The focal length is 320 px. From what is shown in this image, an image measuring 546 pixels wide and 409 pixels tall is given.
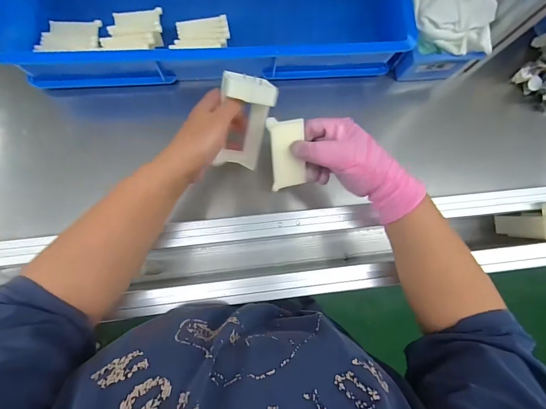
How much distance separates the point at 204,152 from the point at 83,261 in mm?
144

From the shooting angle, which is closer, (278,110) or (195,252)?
(195,252)

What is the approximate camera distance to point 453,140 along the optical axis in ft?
2.417

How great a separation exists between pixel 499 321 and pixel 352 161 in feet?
0.658

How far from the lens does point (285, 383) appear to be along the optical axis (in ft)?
0.763

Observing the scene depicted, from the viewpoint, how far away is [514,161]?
66.7 cm

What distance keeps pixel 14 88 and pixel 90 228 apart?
53.0 cm

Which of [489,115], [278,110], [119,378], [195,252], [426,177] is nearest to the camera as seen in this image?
[119,378]

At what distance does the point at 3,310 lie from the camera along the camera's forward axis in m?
0.253

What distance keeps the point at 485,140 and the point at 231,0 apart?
59.2 cm

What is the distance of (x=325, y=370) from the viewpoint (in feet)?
0.791

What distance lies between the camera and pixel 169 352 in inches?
9.47

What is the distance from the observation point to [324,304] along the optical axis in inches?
53.23

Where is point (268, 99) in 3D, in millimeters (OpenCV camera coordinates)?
(-5, -107, 329)

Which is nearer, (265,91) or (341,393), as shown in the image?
(341,393)

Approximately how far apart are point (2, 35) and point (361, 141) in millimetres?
508

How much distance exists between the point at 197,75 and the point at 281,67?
14.2 cm

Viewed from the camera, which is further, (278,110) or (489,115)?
(489,115)

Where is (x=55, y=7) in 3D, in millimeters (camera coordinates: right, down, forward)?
(-357, -324, 528)

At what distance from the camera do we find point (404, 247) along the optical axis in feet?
1.160

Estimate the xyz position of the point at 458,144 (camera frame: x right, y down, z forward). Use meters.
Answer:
(0.423, -0.137, 0.733)

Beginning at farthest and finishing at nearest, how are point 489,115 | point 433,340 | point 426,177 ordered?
point 426,177 > point 489,115 > point 433,340

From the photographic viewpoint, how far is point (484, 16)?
0.482 m
